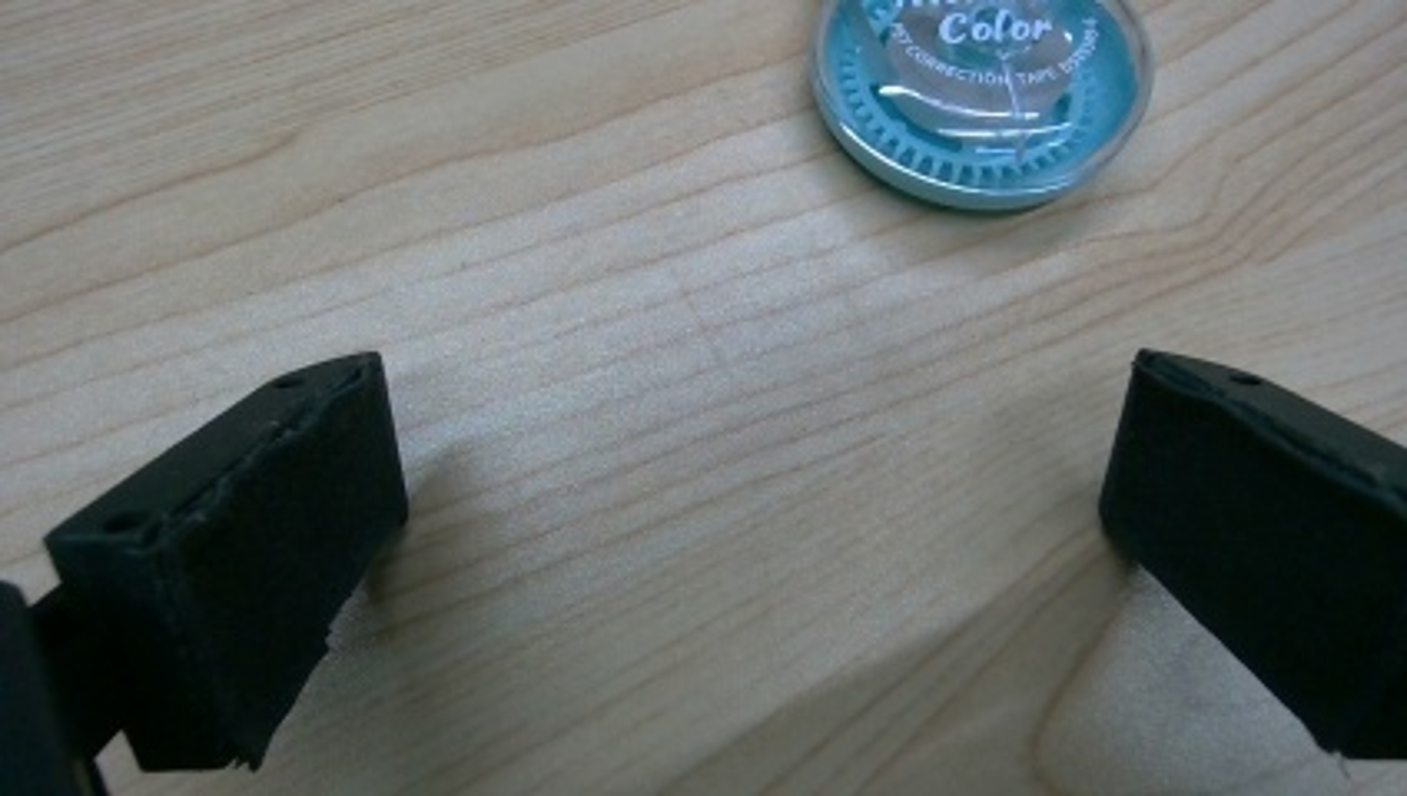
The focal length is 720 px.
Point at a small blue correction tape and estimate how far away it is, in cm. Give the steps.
Position in the image: (980, 91)
Opposite edges: (821, 104), (1146, 104)
Size in pixels = 1146 − 821 = 325 px
Real size ≈ 4.9 cm
Depth = focal length × real size / size in pixels = 720 × 4.9 / 325 = 10.9 cm
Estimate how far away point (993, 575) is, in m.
0.092
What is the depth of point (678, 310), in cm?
10.6
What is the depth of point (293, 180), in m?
0.114
